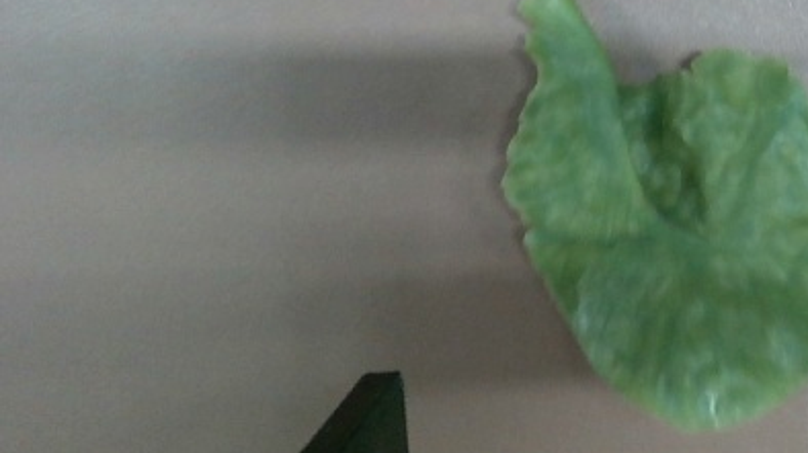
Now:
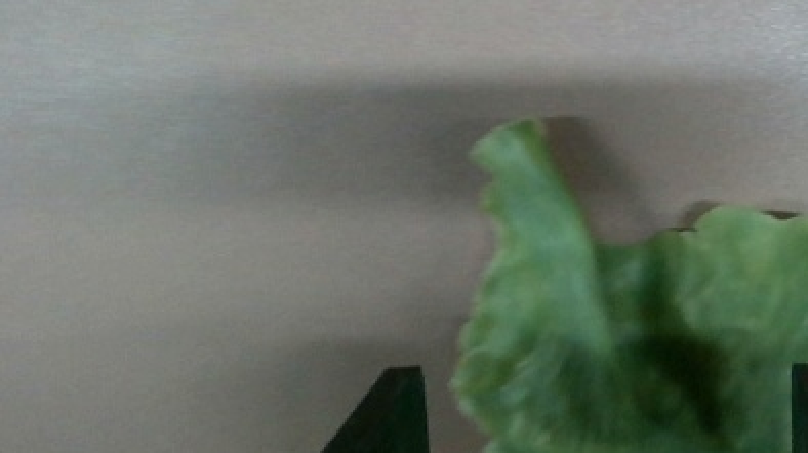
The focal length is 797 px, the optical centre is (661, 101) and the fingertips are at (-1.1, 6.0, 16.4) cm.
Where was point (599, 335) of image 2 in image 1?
[617, 147]
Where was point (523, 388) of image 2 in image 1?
[558, 186]
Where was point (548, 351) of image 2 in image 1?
[578, 156]
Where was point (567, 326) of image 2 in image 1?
[593, 136]
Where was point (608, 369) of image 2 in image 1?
[622, 174]
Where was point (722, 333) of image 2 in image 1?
[710, 145]
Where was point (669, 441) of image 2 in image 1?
[668, 230]
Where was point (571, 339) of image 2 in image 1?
[595, 145]
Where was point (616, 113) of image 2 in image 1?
out of view
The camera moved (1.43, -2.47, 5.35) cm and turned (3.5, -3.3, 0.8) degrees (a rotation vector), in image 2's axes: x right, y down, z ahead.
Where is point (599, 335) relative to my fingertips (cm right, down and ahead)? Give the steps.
In image 1: (617, 147)
Lens distortion: small
Without the rotation = (617, 147) rotated by (-3.5, 3.3, -0.8) degrees = (664, 196)
Parallax in y = 196 - 335 = -139 px
Pixels from centre = 196 - 101 = 95 px
Depth = (focal length × move down - pixels from centre × move ahead) / parallax = (797 × (-2.47) - 95 × 5.35) / (-139) = (-1968.59 - 508.25) / (-139) = -2476.84 / (-139) = 17.8 cm
Right of the camera = (x - centre x) × depth / focal length = (599 - 661) × 17.8 / 797 = -1.4 cm
Down from the camera = (y - centre y) × depth / focal length = (335 - 101) × 17.8 / 797 = 5.2 cm
From the fingertips = (right, down, depth) - fingertips = (-1.4, 5.2, 17.8) - (-1.1, 6.0, 16.4) = (-0.3, -0.8, 1.4) cm
Between the fingers? maybe
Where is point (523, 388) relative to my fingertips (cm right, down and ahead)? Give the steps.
In image 1: (558, 186)
Lens distortion: small
Without the rotation = (558, 186) rotated by (-3.5, 3.3, -0.8) degrees = (605, 236)
Parallax in y = 236 - 388 = -152 px
Pixels from centre = 236 - 101 = 135 px
Depth = (focal length × move down - pixels from centre × move ahead) / parallax = (797 × (-2.47) - 135 × 5.35) / (-152) = (-1968.59 - 722.25) / (-152) = -2690.84 / (-152) = 17.7 cm
Right of the camera = (x - centre x) × depth / focal length = (523 - 661) × 17.7 / 797 = -3.1 cm
Down from the camera = (y - centre y) × depth / focal length = (388 - 101) × 17.7 / 797 = 6.4 cm
From the fingertips = (right, down, depth) - fingertips = (-3.1, 6.4, 17.7) - (-1.1, 6.0, 16.4) = (-2.0, 0.4, 1.3) cm
Between the fingers? maybe
